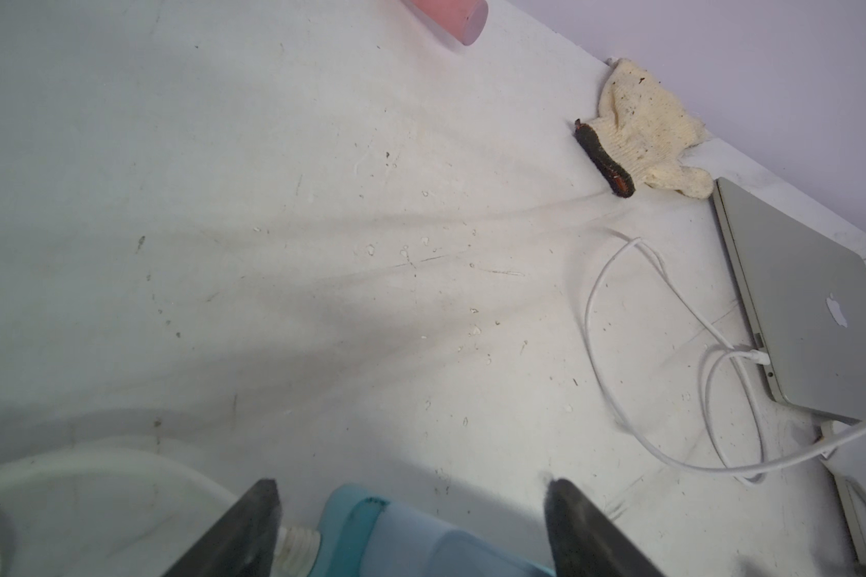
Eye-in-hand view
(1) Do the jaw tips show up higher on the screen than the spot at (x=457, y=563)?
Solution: Yes.
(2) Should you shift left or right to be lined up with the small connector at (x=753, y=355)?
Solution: right
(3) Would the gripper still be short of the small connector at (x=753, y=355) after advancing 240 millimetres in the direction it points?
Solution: No.
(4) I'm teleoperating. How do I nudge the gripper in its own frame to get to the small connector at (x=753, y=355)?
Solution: 274 millimetres right / 75 millimetres down / 172 millimetres forward.
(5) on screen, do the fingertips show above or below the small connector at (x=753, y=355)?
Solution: Below.
